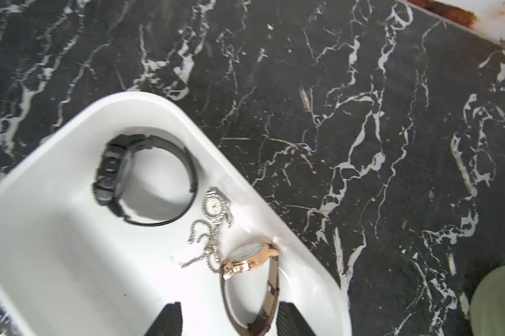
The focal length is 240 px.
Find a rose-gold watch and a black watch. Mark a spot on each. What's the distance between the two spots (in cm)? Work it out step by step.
Rose-gold watch: pixel (251, 255), depth ≈ 19.7 cm
Black watch: pixel (109, 186), depth ≈ 18.1 cm
Difference across the image ≈ 12.1 cm
Depth difference = 19.7 - 18.1 = 1.6 cm
Total distance = √(difference across the image² + depth difference²) = √(12.1² + 1.6²) = 12.2 cm
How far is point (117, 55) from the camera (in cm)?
25.2
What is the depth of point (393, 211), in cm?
24.2
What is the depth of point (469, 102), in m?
0.27
